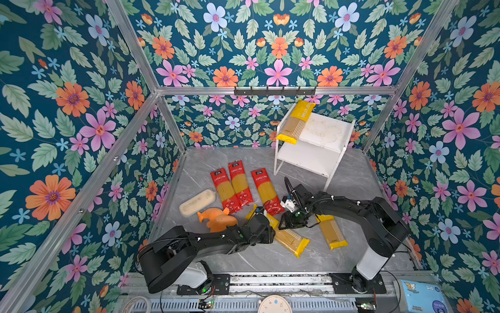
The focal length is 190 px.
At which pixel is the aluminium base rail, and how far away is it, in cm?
(257, 280), 77.0 cm
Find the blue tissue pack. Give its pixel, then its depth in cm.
(420, 297), 68.2 cm
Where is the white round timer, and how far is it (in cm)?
(275, 303), 69.6 cm
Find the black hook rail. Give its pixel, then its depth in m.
(283, 92), 0.942 m
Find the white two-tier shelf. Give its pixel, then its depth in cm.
(322, 141), 80.0 cm
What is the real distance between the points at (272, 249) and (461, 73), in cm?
96.0
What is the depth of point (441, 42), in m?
0.733
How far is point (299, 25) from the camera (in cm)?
74.2
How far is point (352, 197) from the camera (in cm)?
101.0
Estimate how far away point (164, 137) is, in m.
1.079
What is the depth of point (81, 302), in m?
0.592
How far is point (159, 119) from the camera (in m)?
1.027
